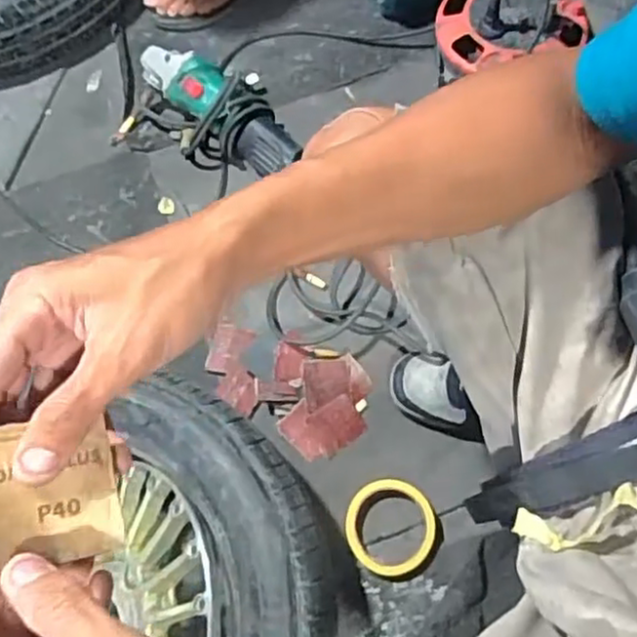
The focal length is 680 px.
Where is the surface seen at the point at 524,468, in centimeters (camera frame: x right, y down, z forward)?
(14.7, 10.7, 48.0)

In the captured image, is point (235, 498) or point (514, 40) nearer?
point (235, 498)

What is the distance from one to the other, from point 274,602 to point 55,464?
353mm

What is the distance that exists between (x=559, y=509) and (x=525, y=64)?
29.6 centimetres

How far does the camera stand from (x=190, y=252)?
0.317m

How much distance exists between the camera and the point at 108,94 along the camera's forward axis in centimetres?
106.7

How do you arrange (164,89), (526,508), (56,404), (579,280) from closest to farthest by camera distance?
(56,404)
(579,280)
(526,508)
(164,89)

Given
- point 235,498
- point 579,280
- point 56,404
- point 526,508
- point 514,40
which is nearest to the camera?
point 56,404

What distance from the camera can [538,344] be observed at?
0.438m

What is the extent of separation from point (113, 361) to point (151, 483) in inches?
16.30

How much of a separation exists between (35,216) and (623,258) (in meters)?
0.811

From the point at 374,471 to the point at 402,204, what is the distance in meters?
0.490

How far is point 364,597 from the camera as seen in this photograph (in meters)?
0.737

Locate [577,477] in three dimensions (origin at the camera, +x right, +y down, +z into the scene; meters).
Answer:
(0.174, 0.107, 0.449)

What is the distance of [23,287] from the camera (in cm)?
31.1

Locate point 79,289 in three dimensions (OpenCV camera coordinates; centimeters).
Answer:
(-10.3, -1.3, 30.8)

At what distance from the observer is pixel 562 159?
0.379m

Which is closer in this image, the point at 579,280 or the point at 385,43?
the point at 579,280

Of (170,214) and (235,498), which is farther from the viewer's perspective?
(170,214)

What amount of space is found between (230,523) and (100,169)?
585 millimetres

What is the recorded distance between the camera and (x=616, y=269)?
0.424m

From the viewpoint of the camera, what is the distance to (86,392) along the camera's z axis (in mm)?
295

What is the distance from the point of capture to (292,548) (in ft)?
2.029
